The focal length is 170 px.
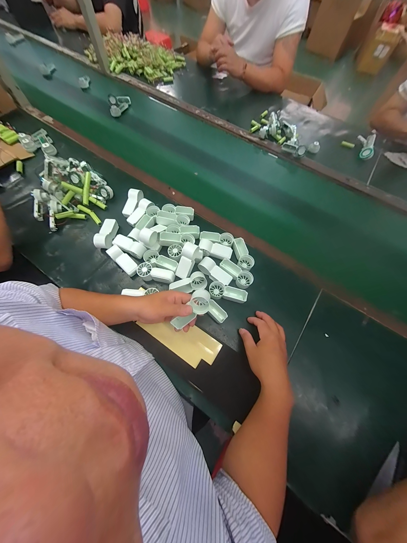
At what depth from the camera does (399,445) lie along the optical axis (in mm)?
338

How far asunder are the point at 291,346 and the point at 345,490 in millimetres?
244

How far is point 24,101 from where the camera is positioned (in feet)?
2.394

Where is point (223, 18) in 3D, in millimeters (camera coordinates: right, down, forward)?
(103, -1282, 882)

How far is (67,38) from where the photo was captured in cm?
112.6

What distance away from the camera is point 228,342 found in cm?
40.7

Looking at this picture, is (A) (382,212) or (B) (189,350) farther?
(A) (382,212)

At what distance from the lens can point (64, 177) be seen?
50.9 cm

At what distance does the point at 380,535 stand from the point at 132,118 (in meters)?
1.350

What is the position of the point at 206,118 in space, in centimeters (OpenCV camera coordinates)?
(1.1, -67.8, 77.2)

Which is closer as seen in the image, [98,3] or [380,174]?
[380,174]

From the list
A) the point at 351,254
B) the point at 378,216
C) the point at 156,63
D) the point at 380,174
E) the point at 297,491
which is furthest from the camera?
the point at 156,63

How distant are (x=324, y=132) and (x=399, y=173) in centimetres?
35.4

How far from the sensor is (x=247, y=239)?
0.524 m

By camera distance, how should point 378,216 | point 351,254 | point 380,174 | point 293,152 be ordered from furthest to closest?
point 380,174 → point 293,152 → point 378,216 → point 351,254

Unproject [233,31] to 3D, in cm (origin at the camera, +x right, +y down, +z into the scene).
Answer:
(16.0, -128.5, 93.2)

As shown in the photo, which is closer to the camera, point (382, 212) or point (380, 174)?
point (382, 212)

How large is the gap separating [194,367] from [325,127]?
1112 millimetres

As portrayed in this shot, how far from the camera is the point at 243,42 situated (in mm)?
972

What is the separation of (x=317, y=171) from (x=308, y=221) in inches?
9.65

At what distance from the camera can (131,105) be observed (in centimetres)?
80.2

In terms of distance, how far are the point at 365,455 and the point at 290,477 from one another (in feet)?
0.489

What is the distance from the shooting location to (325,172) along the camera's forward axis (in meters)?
0.661
